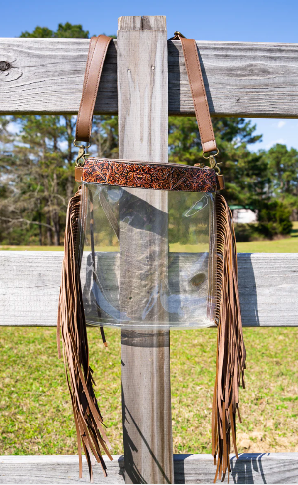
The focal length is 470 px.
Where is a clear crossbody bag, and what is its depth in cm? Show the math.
Pixel: (148, 259)
Opposite edges: (104, 35), (216, 475)
Span in pixels = √((216 − 104)² + (475 − 35)²) = 454 px
Real span ≈ 84.4 cm
Depth = focal length × real span ÷ span in pixels = 470 × 84.4 ÷ 454 = 87.4 cm
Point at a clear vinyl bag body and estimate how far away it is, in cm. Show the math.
Pixel: (147, 258)
Opposite edges: (100, 184), (192, 327)
Span in pixels = √((192 − 100)² + (327 − 184)²) = 170 px
Real span ≈ 31.7 cm
Depth = focal length × real span ÷ span in pixels = 470 × 31.7 ÷ 170 = 87.6 cm
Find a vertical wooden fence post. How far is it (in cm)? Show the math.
Pixel: (141, 250)
Opposite edges: (141, 19), (148, 481)
Span in pixels = √((148 − 141)² + (481 − 19)²) = 462 px
Real span ≈ 86.2 cm
Depth = focal length × real span ÷ span in pixels = 470 × 86.2 ÷ 462 = 87.7 cm
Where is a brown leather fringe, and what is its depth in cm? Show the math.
Pixel: (78, 350)
Opposite edges: (78, 189), (92, 480)
Span in pixels = √((92 − 78)² + (480 − 189)²) = 291 px
Real span ≈ 52.7 cm
Depth = focal length × real span ÷ span in pixels = 470 × 52.7 ÷ 291 = 85.1 cm
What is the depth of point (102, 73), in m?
0.88
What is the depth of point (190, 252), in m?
0.90
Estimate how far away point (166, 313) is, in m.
0.89
